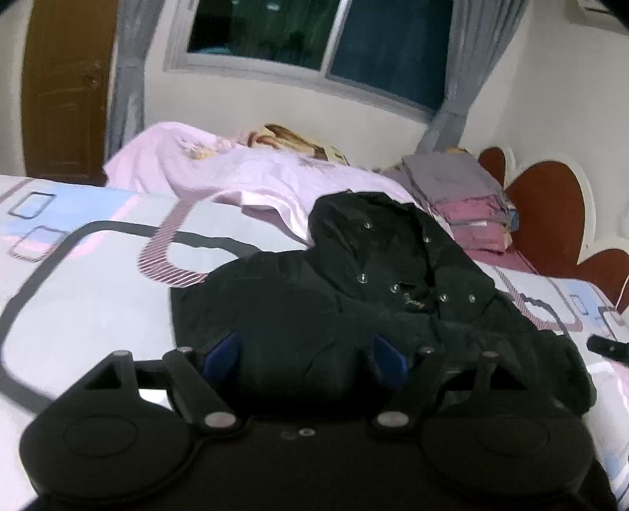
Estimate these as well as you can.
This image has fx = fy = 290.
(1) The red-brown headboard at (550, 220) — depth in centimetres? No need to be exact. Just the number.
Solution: 111
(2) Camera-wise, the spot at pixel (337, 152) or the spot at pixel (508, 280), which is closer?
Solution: spot at pixel (508, 280)
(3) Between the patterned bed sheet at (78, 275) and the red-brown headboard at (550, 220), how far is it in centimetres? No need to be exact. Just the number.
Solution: 171
